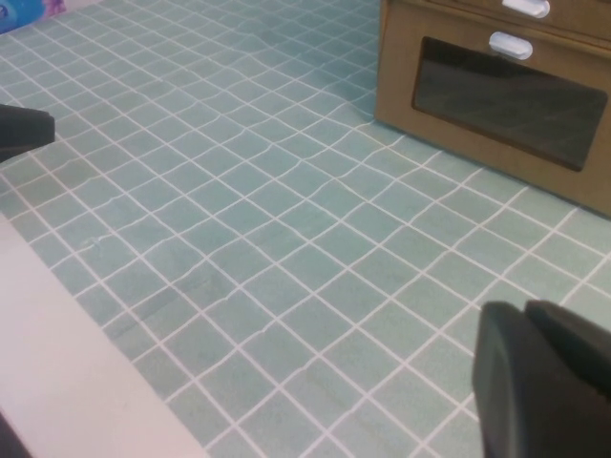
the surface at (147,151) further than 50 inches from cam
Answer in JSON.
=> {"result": false}
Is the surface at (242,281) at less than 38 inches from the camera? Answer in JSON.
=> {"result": true}
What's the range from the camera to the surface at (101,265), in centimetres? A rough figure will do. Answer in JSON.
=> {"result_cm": 51}
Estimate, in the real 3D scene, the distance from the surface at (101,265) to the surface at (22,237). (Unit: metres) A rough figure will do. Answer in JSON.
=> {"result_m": 0.10}
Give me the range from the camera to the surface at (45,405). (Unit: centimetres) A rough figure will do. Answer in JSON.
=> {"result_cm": 41}
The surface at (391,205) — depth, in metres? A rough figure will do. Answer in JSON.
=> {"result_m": 0.55}
